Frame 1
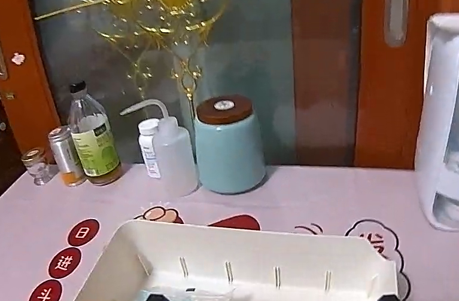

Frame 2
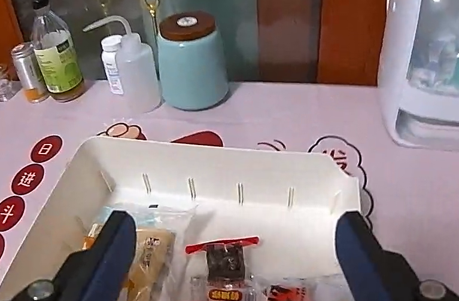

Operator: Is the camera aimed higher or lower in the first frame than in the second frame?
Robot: Higher
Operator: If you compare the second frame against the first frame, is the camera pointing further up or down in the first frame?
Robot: Up
